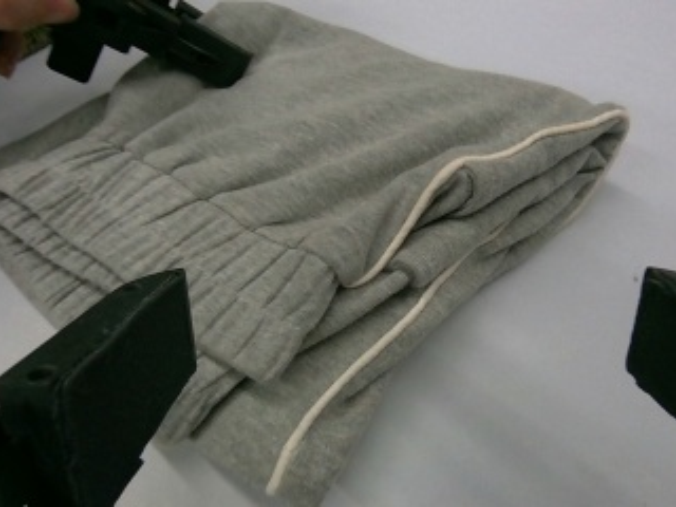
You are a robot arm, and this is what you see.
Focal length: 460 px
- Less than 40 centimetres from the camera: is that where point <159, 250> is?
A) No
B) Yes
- B
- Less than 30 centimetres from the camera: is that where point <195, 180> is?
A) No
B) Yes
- B
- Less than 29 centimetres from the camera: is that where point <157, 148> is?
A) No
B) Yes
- B
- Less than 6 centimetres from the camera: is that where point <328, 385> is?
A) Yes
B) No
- B
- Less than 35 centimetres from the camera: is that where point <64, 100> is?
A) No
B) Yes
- B
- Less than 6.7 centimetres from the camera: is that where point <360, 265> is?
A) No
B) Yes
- A
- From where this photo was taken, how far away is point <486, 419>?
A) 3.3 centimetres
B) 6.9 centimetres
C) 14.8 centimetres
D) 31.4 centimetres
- C
